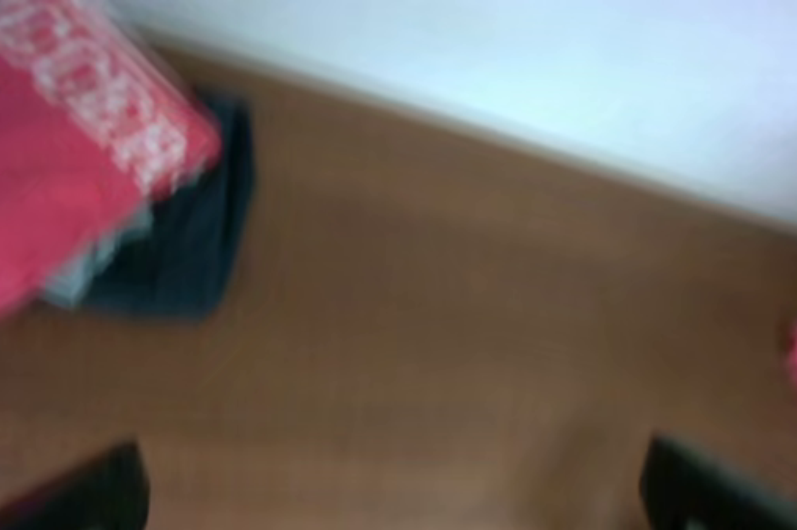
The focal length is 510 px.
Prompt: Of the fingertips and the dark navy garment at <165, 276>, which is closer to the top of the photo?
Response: the dark navy garment at <165, 276>

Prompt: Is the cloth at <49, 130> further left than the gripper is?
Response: yes

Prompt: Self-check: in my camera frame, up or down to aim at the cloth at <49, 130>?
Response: up

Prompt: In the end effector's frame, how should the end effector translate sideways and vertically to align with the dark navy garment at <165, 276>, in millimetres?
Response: left by 196 mm and down by 110 mm

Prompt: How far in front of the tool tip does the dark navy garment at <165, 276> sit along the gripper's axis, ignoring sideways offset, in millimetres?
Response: approx. 314 mm

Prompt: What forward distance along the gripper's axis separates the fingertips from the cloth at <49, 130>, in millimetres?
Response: approx. 301 mm

